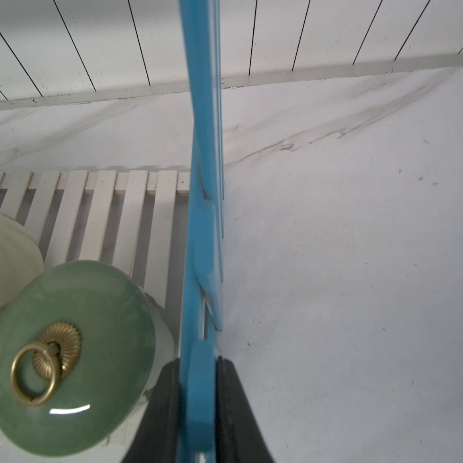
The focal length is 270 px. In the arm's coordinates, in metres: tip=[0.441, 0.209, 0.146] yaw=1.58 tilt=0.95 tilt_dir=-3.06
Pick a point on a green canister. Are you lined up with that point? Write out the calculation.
Green canister: pixel (94, 316)
Where the gripper would land, going straight down: (200, 377)
Offset right in the image ~ -0.049 m
Offset up in the image ~ 0.022 m
Image right, in the arm's axes = (cos(yaw), sin(yaw)) = (cos(1.58), sin(1.58)) = (-0.009, 1.000)
Image up, in the arm's axes = (-sin(yaw), cos(yaw)) = (-1.000, -0.009)
Move = offset right * image right + offset up * image up = -0.049 * (-0.009, 1.000) + 0.022 * (-1.000, -0.009) = (-0.022, -0.049) m
Target = tip + move = (0.441, 0.209) + (-0.022, -0.049) = (0.419, 0.160) m
Length of the move = sqrt((-0.022)**2 + (-0.049)**2) = 0.054 m
Lined up (within 0.02 m)? 0.054 >= 0.02, so no
